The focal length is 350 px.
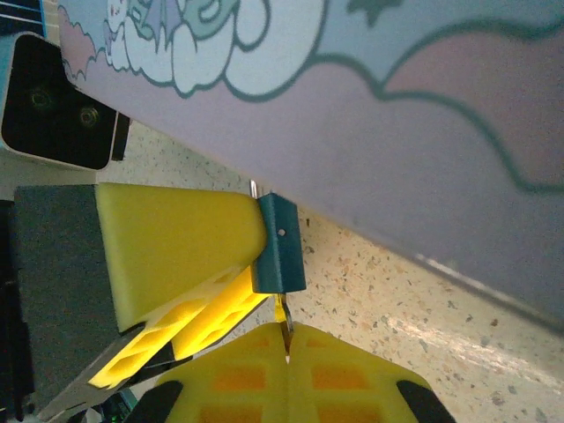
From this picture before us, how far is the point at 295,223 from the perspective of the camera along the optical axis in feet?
0.292

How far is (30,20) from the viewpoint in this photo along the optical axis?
56.5 centimetres

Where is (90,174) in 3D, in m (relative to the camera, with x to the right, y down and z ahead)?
(-0.088, -0.018, 0.156)

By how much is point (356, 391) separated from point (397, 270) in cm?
6.3

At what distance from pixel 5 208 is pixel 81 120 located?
0.050 m

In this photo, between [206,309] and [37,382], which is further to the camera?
[206,309]

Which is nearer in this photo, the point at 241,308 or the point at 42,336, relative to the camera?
the point at 42,336

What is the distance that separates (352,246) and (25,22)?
705mm

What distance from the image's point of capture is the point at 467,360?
102mm

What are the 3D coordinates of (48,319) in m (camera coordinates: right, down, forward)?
(-0.056, 0.025, 0.082)

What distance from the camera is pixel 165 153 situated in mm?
245

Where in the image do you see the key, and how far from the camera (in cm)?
(284,315), 9.2 cm

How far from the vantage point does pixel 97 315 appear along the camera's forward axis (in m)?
0.075

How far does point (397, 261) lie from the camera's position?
0.116 metres

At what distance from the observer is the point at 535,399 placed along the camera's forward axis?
9.0 cm

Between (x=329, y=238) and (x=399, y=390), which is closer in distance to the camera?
(x=399, y=390)

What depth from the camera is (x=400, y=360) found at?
12.0 centimetres

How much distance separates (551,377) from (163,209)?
0.105 meters
